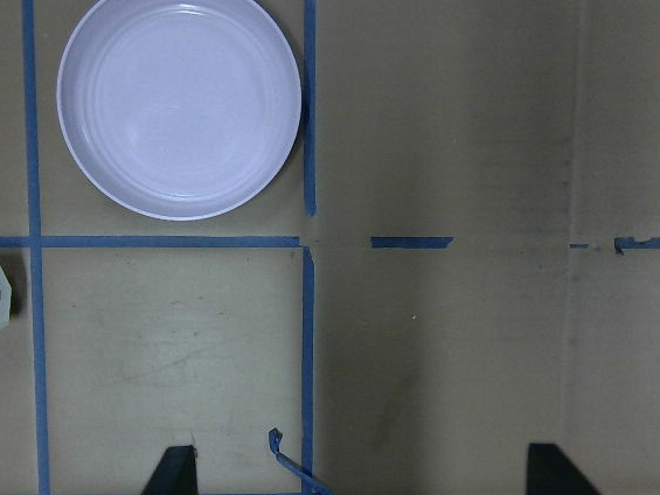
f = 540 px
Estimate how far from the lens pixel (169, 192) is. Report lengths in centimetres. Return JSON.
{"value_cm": 47.0}

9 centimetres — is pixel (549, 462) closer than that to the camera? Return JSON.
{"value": false}

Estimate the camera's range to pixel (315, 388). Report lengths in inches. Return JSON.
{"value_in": 19.6}

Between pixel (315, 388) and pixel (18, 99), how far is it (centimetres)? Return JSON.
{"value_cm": 36.5}

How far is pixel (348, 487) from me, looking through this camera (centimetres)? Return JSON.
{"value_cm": 50.7}

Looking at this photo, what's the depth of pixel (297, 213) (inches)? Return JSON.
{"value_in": 19.0}

